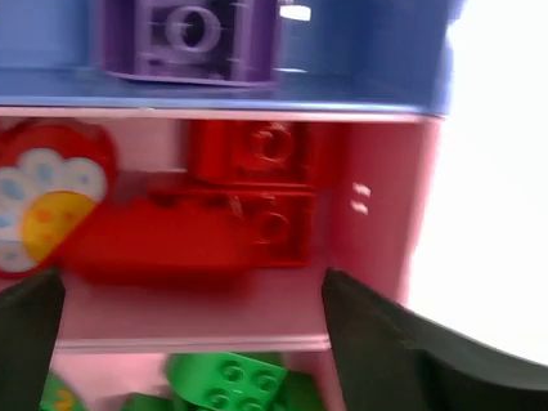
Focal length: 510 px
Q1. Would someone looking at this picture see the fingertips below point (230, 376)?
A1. no

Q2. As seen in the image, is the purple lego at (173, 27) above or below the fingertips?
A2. above

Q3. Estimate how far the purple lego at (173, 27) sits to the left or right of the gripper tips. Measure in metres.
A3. 0.005 metres left

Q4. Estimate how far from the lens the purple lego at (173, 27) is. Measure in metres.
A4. 0.151 metres

